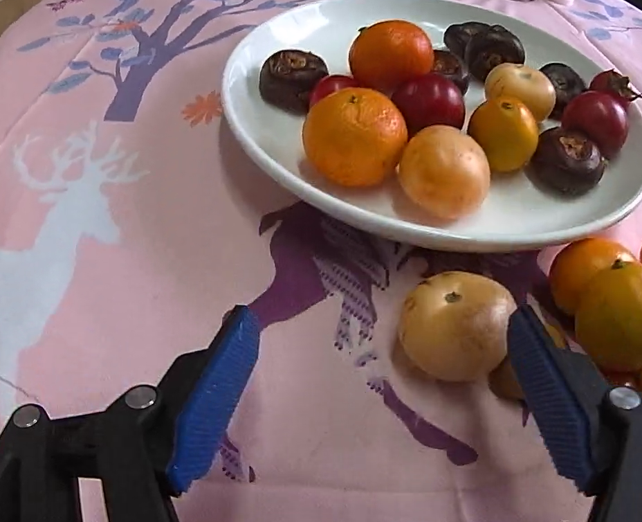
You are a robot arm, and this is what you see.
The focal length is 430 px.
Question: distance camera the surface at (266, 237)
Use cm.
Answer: I'd estimate 19.2cm.

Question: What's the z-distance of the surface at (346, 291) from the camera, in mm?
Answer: It's 175mm away.

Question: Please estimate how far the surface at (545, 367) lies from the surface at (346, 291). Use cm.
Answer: They're about 9.8cm apart.

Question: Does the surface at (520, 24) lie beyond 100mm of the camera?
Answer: Yes.

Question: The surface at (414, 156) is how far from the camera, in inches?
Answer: Depth: 6.7in.

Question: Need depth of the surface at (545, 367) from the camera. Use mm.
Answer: It's about 86mm away.

